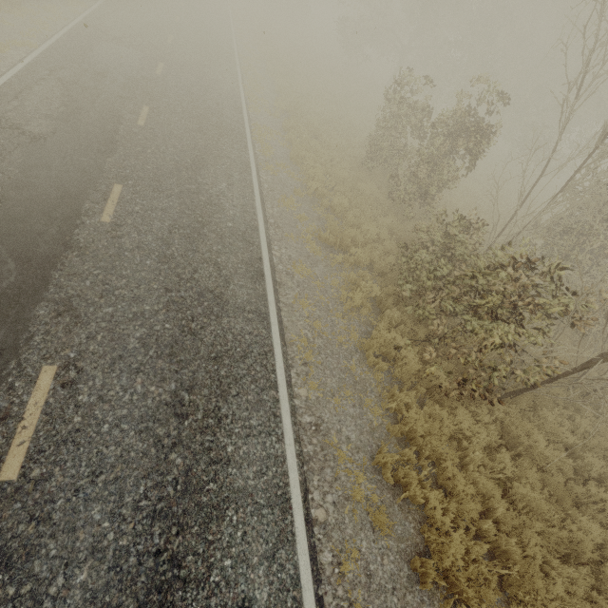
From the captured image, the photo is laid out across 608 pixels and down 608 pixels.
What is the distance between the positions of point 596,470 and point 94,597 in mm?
10130

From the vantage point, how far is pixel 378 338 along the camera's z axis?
273 inches

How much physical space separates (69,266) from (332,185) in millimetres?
9134

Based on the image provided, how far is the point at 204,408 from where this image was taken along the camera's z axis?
4953 mm

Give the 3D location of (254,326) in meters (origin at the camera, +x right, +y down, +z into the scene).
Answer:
(-1.05, 0.47, 6.40)

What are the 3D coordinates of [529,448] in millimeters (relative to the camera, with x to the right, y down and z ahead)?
(5230, 3358, 7047)

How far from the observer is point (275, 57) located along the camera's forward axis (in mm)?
20812

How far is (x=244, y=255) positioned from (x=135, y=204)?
282cm

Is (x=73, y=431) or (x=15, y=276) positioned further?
(x=15, y=276)

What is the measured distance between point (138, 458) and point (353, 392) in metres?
4.05

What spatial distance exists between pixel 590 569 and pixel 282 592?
6.19 meters

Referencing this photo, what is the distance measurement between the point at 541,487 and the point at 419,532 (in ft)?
11.0

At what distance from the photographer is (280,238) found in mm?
8930

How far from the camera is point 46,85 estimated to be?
9.27 meters

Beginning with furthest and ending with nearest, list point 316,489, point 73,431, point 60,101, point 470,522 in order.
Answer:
point 60,101
point 470,522
point 316,489
point 73,431

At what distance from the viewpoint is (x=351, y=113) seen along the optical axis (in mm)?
19375

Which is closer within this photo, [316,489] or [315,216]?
[316,489]

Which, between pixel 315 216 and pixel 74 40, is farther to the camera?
pixel 74 40

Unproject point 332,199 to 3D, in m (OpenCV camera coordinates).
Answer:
(1.08, -4.00, 11.70)

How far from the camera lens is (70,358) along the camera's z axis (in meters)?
4.67

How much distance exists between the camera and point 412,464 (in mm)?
5910

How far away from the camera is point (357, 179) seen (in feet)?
43.8

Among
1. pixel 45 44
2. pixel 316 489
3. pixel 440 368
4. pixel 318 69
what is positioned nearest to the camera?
pixel 316 489
